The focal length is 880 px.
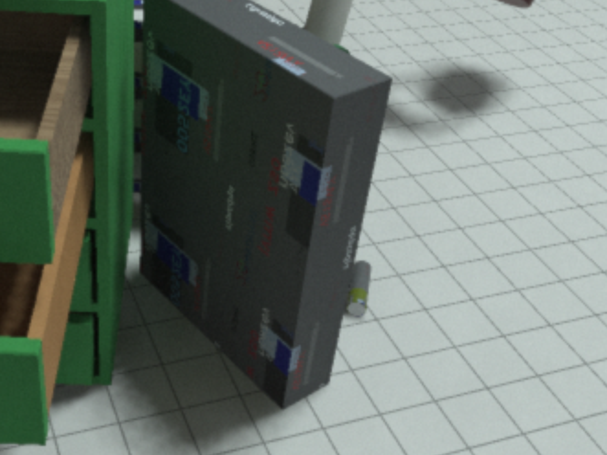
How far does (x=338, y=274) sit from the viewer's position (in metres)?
0.681

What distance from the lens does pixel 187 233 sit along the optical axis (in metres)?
0.757

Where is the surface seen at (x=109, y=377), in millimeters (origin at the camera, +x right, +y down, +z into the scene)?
(-164, 127, 727)

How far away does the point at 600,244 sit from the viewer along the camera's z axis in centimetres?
99.1

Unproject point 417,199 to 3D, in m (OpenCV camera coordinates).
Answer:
(0.128, -0.032, 1.021)

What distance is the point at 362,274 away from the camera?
869mm

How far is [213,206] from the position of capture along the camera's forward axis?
0.711 metres

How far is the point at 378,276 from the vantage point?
0.899 metres

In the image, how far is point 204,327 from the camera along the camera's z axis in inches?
31.14

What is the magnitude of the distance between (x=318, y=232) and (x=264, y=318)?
4.45 inches

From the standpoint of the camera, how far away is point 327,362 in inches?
29.32

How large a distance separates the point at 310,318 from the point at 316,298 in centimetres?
2.0

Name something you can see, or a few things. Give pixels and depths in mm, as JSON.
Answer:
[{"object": "box", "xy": [253, 177], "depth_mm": 655}, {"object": "battery", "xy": [358, 288], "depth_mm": 850}]
